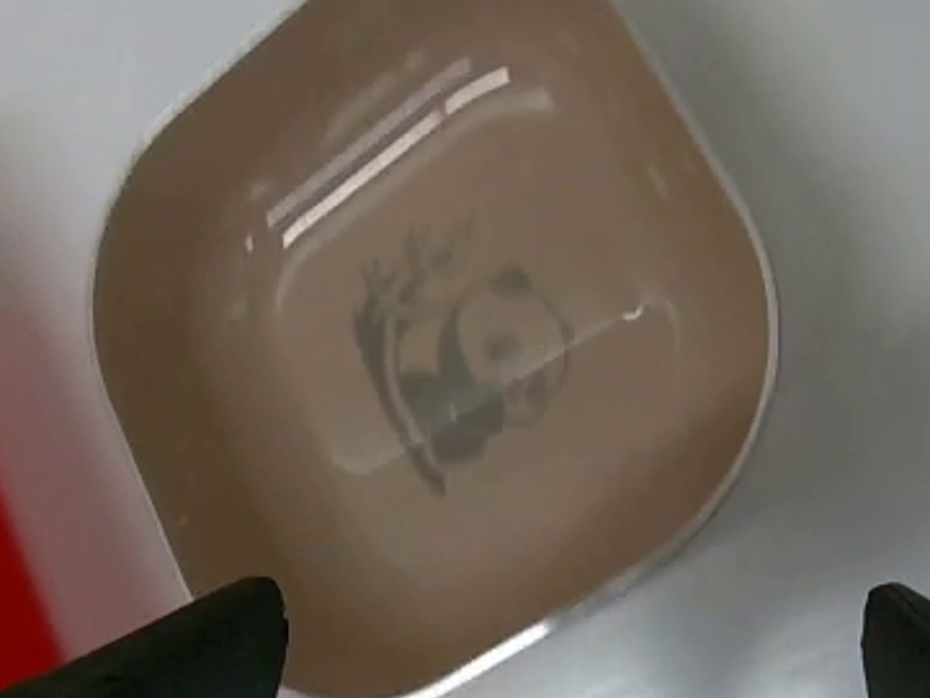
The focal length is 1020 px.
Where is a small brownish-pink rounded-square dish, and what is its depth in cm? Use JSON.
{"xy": [434, 302], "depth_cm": 23.8}
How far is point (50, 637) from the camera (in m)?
0.276
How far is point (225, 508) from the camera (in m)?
0.236
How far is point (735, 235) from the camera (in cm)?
19.0
